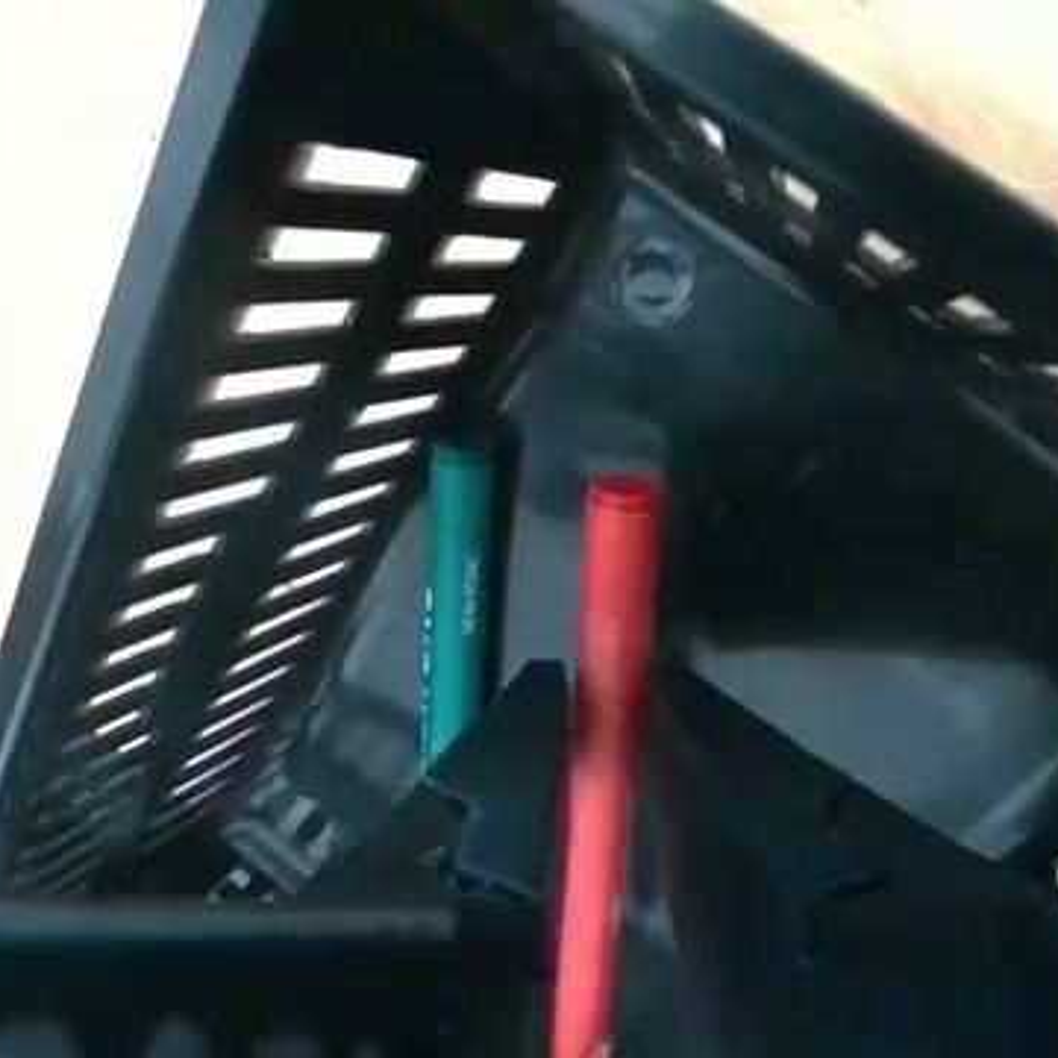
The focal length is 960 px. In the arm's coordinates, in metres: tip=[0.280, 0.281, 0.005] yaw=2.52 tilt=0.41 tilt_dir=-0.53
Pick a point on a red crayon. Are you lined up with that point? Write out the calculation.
Red crayon: at (627, 501)
Spot straight below the gripper: (650, 640)
Offset right in the picture ≈ 0.000 m
Offset up in the picture ≈ 0.024 m
Picture right, in the arm's axes = (cos(yaw), sin(yaw)) = (cos(2.52), sin(2.52)) = (-0.813, 0.582)
Picture up, in the arm's axes = (-sin(yaw), cos(yaw)) = (-0.582, -0.813)
Move = offset right × picture right + offset up × picture up = 0.000 × (-0.813, 0.582) + 0.024 × (-0.582, -0.813) = (-0.014, -0.020) m
Target = tip + move = (0.280, 0.281) + (-0.014, -0.020) = (0.266, 0.261) m
Distance to move = √((-0.014)² + (-0.020)²) = 0.024 m
Lined up (within 0.02 m)? 0.024 ≥ 0.02, so no
